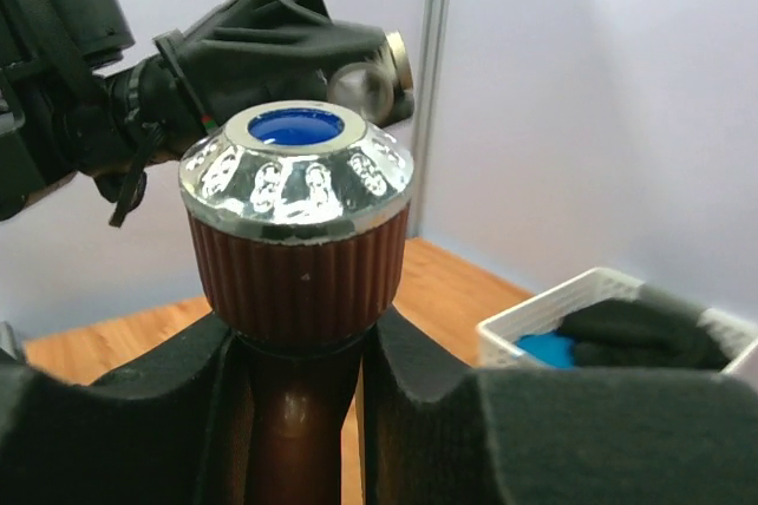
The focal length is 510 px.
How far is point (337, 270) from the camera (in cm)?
7.5
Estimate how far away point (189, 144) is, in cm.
26.7
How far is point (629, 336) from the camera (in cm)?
57.5
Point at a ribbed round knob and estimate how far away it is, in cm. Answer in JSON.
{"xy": [298, 181], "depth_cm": 7.2}
